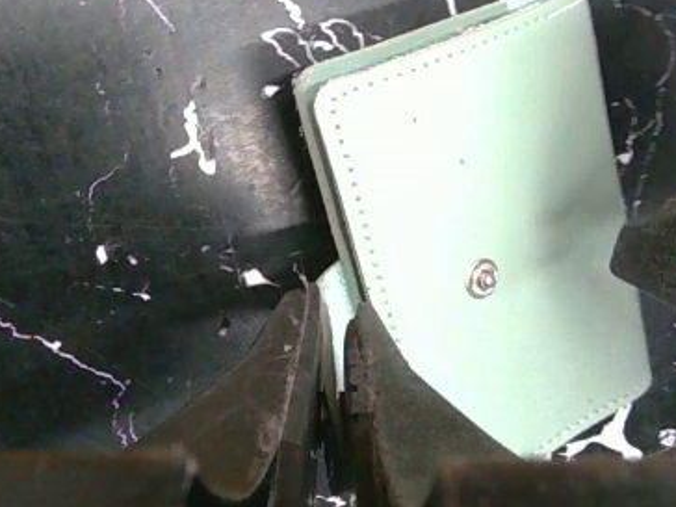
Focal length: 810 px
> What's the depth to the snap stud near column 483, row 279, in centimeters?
18.9
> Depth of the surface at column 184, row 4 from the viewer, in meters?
0.163
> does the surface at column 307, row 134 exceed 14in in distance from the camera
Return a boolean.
False
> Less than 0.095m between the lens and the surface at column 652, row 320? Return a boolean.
False
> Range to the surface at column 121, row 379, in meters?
0.183
